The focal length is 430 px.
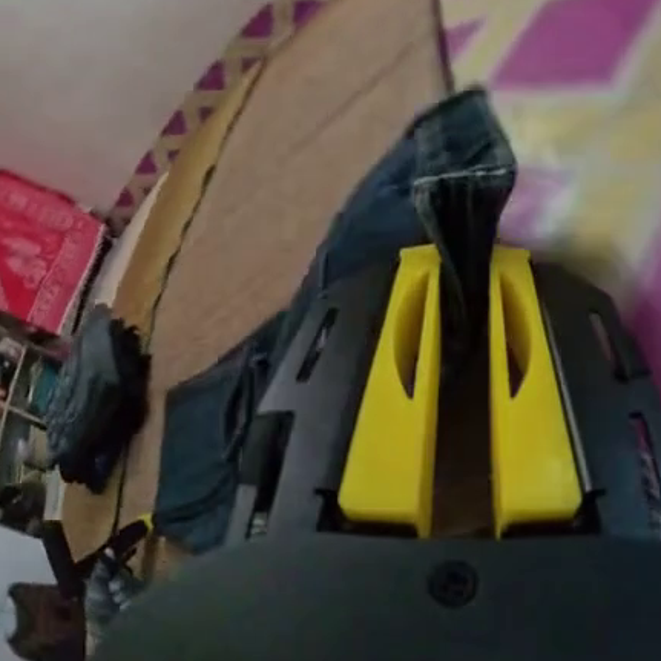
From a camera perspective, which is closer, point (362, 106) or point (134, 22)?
point (362, 106)

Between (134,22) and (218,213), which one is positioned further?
(134,22)

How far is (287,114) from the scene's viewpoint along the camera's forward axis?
46.97 inches

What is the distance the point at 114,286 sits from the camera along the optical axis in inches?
97.78

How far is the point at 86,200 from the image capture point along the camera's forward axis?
3.29 metres

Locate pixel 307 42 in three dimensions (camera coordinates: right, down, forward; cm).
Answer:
(-16.2, -113.9, 152.4)

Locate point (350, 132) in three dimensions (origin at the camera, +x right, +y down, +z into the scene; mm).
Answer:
(24, -373, 773)

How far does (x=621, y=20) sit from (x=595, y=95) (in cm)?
14.1

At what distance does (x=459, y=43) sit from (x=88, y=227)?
352.6cm

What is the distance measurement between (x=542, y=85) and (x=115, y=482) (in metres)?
1.31

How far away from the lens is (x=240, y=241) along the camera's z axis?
996 mm

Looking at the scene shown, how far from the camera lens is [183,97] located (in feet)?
7.96

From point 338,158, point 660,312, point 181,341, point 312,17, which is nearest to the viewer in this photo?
point 660,312

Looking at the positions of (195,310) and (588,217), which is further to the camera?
(195,310)

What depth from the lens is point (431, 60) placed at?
646 millimetres

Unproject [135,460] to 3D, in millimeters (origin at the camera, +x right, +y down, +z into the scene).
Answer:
(-489, 325, 1036)

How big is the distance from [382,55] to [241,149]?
71.1cm

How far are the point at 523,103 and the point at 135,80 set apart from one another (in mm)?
2715

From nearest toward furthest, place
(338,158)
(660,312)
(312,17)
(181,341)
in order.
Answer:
(660,312) < (338,158) < (181,341) < (312,17)

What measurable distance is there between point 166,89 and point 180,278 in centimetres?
179.0

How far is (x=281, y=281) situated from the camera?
73.6cm

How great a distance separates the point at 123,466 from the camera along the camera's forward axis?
3.634 ft

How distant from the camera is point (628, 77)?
12.59 inches
